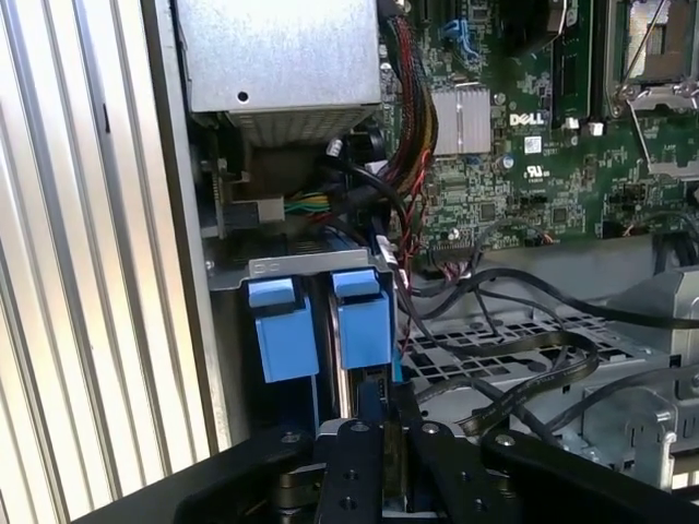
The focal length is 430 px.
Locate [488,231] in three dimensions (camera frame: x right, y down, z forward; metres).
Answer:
(0.101, -0.026, 0.311)

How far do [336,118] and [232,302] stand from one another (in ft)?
0.265

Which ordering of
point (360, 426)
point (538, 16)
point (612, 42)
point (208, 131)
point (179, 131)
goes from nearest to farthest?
point (360, 426) → point (179, 131) → point (208, 131) → point (538, 16) → point (612, 42)

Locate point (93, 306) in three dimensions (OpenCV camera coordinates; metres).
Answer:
(-0.182, 0.027, 0.306)

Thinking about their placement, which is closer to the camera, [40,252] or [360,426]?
[360,426]

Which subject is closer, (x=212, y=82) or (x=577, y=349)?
(x=212, y=82)

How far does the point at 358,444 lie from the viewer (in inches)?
3.91

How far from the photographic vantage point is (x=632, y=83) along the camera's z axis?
31.1 cm

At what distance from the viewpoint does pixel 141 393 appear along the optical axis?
12.78 inches

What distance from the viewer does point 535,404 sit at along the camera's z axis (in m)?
0.256

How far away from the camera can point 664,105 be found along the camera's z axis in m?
0.316

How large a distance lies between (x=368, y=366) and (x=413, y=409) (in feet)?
0.151

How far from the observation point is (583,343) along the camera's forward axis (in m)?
0.282

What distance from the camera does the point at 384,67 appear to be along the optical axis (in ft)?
0.919

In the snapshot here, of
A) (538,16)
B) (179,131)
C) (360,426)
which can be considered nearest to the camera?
(360,426)

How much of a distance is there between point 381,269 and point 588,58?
0.726ft

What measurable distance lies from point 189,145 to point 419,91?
13.1cm

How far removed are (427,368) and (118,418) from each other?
0.770 feet

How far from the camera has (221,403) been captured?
0.153 metres

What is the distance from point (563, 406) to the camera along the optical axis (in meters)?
0.257

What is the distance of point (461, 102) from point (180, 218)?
0.715 feet

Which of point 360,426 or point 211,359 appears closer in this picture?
point 360,426

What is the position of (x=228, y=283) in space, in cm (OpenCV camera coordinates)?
(-4.4, 0.6, 15.7)
